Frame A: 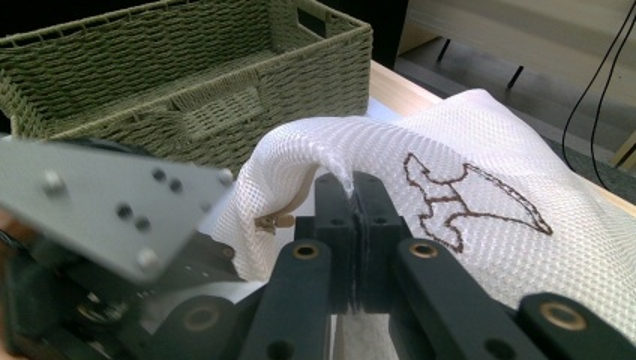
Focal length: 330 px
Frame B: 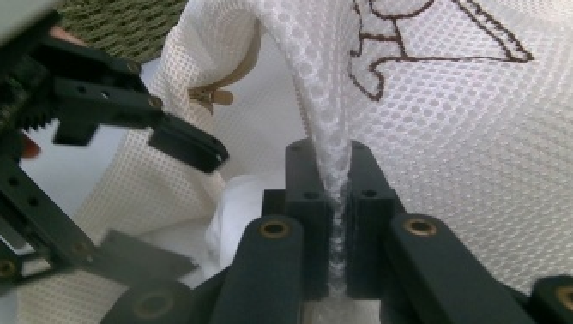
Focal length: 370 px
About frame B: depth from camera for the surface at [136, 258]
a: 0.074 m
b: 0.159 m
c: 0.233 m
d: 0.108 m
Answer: b: 0.159 m
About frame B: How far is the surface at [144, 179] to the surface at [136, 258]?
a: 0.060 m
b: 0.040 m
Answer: a: 0.060 m
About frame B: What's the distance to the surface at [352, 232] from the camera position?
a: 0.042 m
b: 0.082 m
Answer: b: 0.082 m
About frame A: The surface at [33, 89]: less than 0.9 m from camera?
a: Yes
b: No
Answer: a: Yes
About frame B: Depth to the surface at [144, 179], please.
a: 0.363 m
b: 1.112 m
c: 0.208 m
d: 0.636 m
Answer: c: 0.208 m
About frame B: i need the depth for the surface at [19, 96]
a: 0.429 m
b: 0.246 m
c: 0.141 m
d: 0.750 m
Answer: c: 0.141 m
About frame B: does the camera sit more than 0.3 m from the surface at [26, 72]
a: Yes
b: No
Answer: b: No
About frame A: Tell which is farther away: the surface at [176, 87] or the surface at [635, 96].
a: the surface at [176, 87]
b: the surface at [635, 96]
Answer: b: the surface at [635, 96]
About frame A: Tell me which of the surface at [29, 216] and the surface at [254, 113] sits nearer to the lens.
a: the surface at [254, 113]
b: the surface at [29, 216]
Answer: b: the surface at [29, 216]
